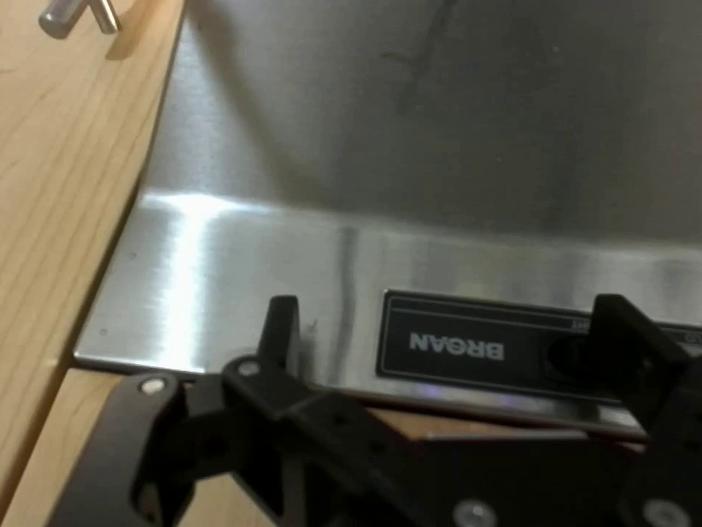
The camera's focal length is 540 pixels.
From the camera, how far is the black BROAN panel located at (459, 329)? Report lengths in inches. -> 6.8 inches
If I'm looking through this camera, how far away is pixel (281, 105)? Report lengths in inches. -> 6.8 inches
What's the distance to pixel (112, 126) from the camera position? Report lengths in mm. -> 226 millimetres
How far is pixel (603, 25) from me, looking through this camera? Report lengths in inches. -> 5.8 inches
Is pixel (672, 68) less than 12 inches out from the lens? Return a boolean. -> true
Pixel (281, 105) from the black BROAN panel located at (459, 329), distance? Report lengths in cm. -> 9.3 centimetres
